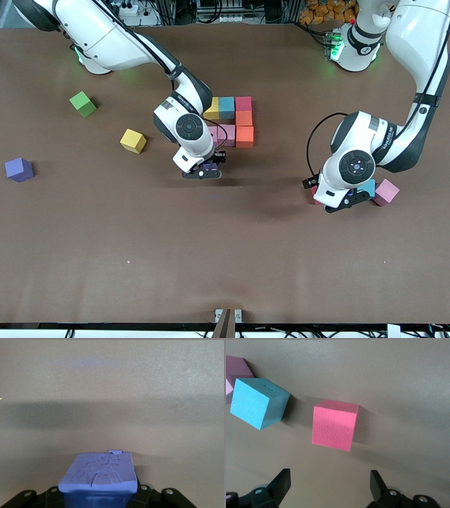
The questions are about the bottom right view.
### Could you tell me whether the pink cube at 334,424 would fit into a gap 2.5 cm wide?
no

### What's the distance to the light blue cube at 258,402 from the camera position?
20.5 cm

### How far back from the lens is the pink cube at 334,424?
19.4 cm

